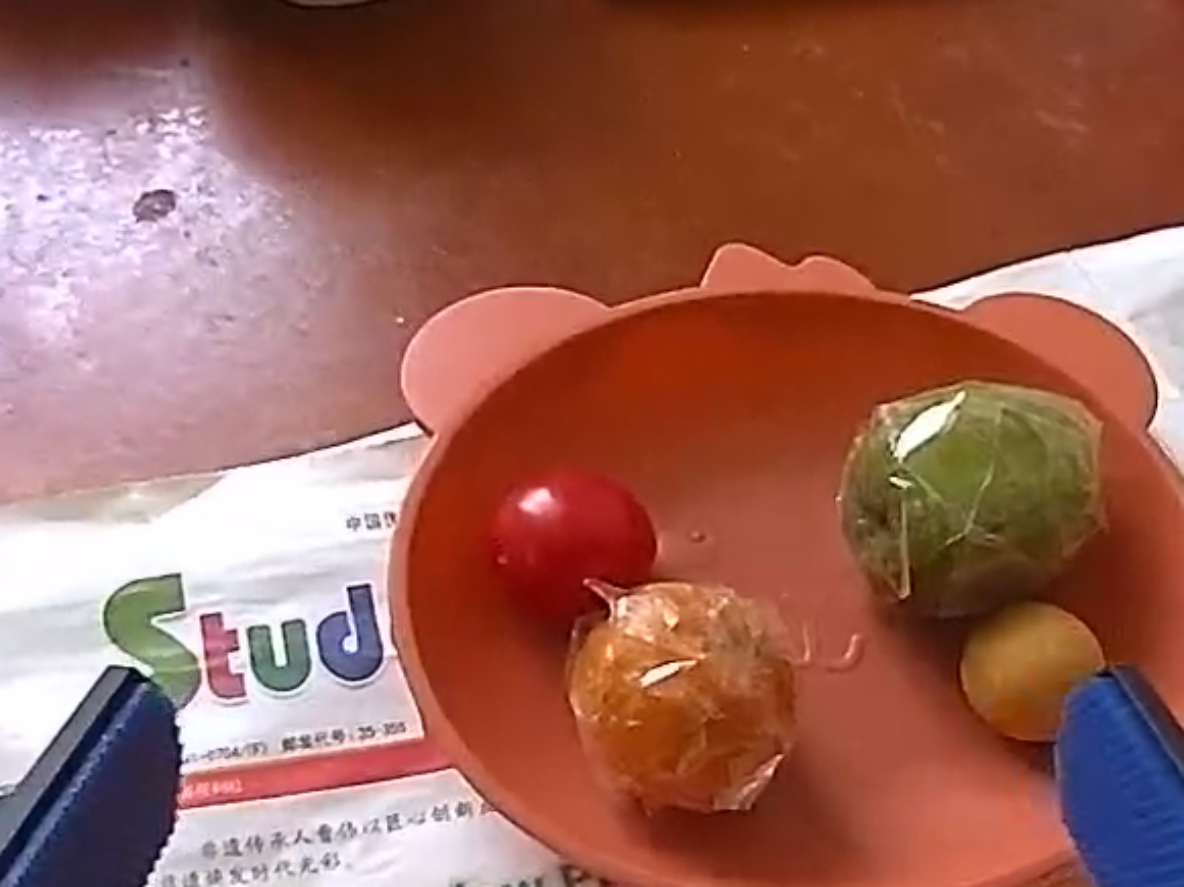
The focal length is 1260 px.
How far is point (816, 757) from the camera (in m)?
0.224
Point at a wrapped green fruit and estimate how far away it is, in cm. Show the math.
Location: (973, 496)
Edge pixels: (967, 382), (975, 618)
Span in pixels = √((975 − 967)² + (618 − 382)²) = 236 px
Actual span ≈ 4.4 cm
Depth = focal length × actual span ÷ span in pixels = 1260 × 4.4 ÷ 236 = 23.5 cm
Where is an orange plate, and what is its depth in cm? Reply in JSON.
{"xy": [616, 798], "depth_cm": 20.6}
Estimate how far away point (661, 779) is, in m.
0.198
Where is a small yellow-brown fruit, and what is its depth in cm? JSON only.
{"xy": [1028, 669], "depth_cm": 21.5}
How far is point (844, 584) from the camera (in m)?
0.249
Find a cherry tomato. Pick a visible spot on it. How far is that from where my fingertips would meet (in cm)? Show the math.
Where the fingertips would meet: at (610, 694), depth ≈ 13.1 cm
Cherry tomato: at (569, 543), depth ≈ 22.8 cm
Ahead = object depth − fingertip depth = 22.8 − 13.1 = 9.7 cm
Right of the fingertips ≈ -0.8 cm
Down from the fingertips ≈ -0.3 cm
Distance = √(ahead² + right² + down²) = √(9.7² + (-0.8)² + (-0.3)²) = 9.7 cm
